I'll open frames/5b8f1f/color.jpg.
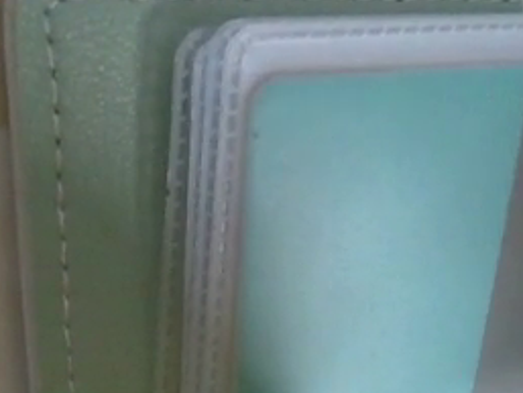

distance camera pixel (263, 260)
That's 3.3 inches.
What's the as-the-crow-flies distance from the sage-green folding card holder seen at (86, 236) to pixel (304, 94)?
roughly 1.0 inches
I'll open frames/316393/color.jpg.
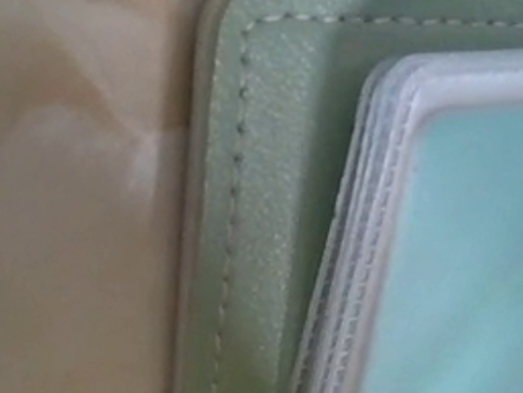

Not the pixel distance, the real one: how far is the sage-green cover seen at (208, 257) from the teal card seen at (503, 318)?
Roughly 1.6 inches.
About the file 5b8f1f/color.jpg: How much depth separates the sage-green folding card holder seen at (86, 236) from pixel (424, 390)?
Looks like 1.1 inches.
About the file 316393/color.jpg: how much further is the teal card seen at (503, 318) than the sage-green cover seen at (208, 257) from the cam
By about 0.8 inches.
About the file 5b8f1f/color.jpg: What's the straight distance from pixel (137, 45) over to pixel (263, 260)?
Around 1.0 inches, point to point.
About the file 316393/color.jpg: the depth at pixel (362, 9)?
It's 2.9 inches away.
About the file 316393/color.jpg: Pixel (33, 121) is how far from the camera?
I'd say 2.5 inches.
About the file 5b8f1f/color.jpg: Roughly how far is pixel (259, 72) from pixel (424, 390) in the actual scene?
2.1 inches or so.
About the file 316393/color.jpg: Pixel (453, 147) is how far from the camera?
3.1 inches from the camera.
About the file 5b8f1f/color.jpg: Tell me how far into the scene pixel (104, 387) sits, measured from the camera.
Depth: 3.3 inches.
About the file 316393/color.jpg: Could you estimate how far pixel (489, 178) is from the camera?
Somewhere near 3.3 inches.
